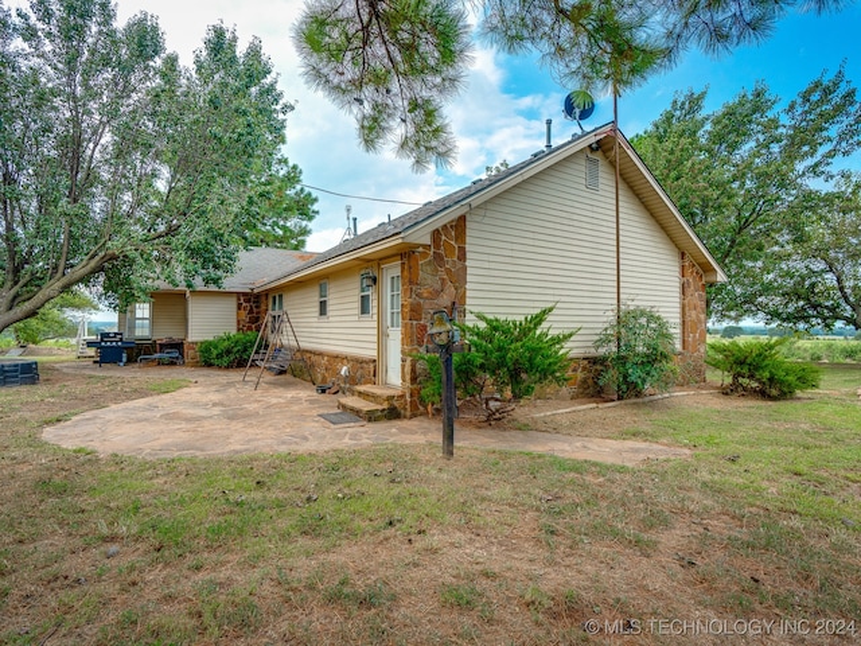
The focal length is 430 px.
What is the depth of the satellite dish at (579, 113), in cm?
383.6
